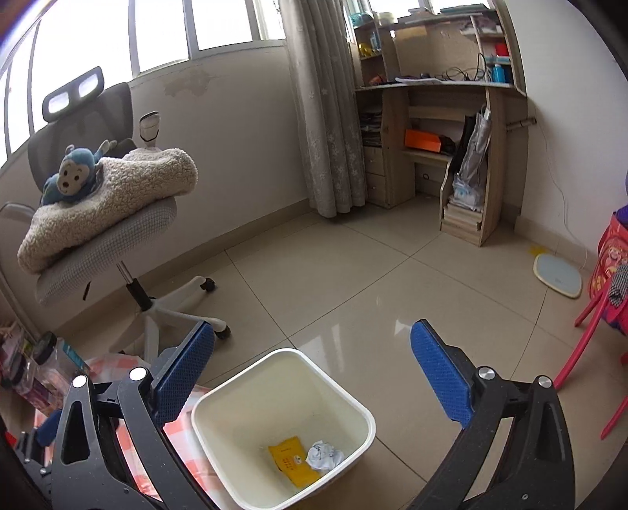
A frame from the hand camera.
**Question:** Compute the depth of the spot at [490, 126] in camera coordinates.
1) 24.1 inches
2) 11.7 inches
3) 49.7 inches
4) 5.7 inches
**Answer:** 1

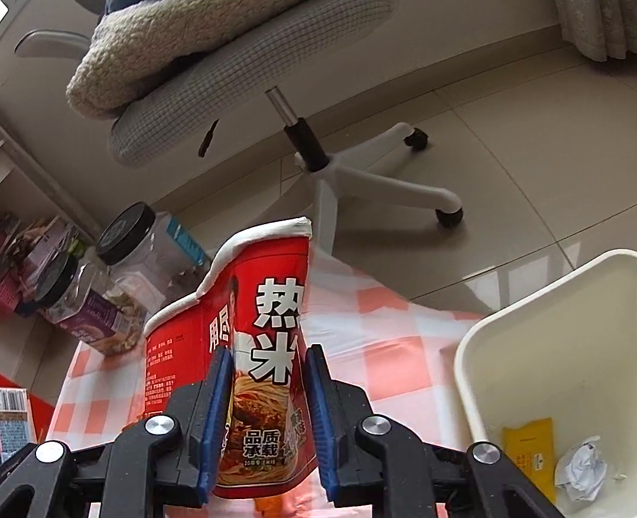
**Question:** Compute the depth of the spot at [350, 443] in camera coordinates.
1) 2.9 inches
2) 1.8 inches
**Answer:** 1

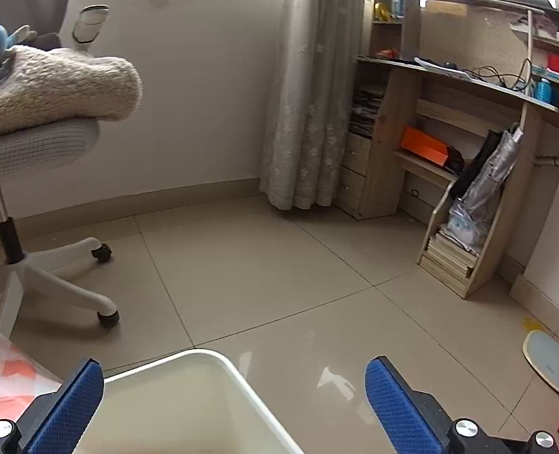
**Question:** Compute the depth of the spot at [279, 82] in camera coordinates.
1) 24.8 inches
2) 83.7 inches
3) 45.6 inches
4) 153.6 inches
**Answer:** 3

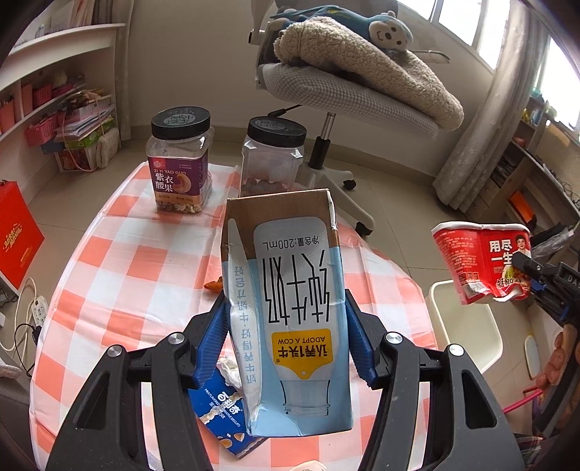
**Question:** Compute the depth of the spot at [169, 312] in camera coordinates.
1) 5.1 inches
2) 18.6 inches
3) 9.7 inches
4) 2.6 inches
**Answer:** 3

